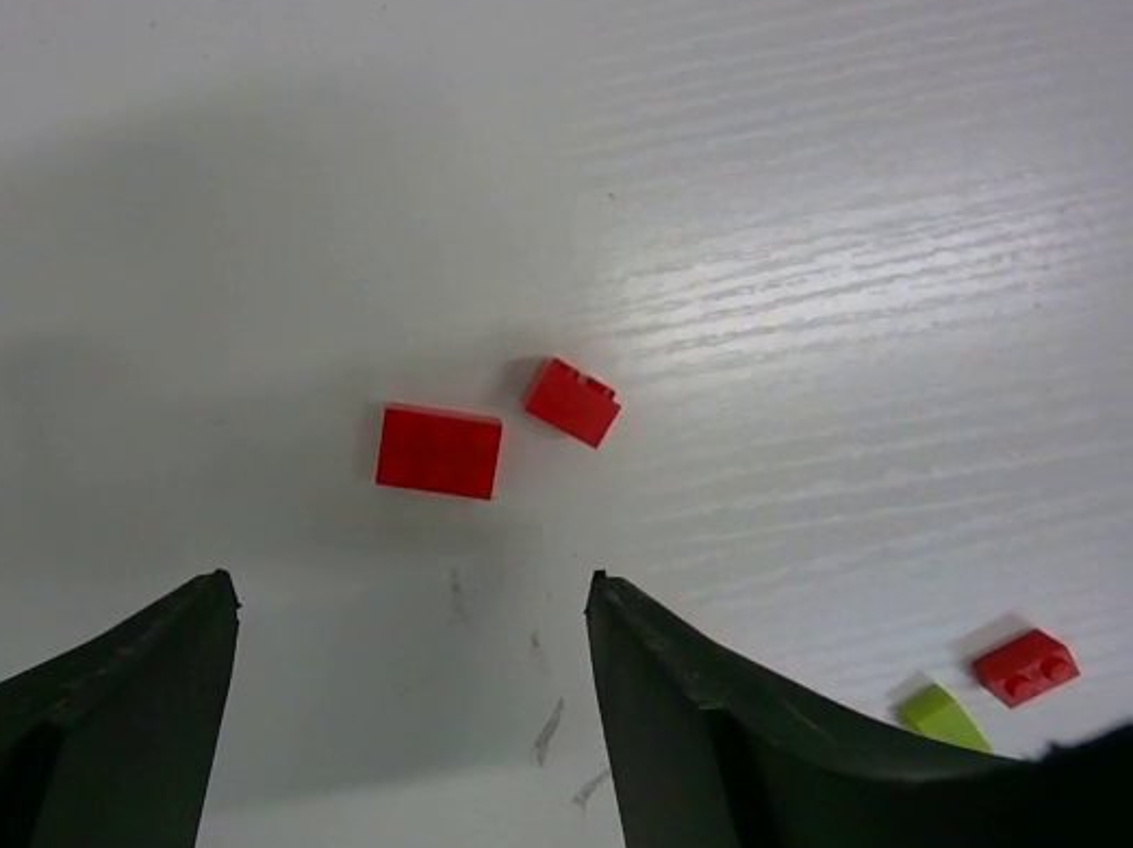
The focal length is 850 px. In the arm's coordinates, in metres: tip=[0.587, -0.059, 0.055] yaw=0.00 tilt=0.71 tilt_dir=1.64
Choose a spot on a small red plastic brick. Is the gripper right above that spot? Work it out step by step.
Small red plastic brick: pixel (1034, 662)
Going straight down, the gripper lands at: (424, 547)
Offset right in the image ~ 0.129 m
Offset up in the image ~ -0.023 m
Image right, in the arm's axes = (cos(yaw), sin(yaw)) = (cos(0.00), sin(0.00)) = (1.000, 0.000)
Image up, in the arm's axes = (-sin(yaw), cos(yaw)) = (0.000, 1.000)
Move = offset right * image right + offset up * image up = 0.129 * (1.000, 0.000) + (-0.023) * (0.000, 1.000) = (0.129, -0.023) m
Goal = tip + move = (0.587, -0.059) + (0.129, -0.023) = (0.716, -0.082) m
Length of the move = sqrt(0.129**2 + (-0.023)**2) = 0.131 m
Lined up (within 0.02 m)? 0.131 >= 0.02, so no
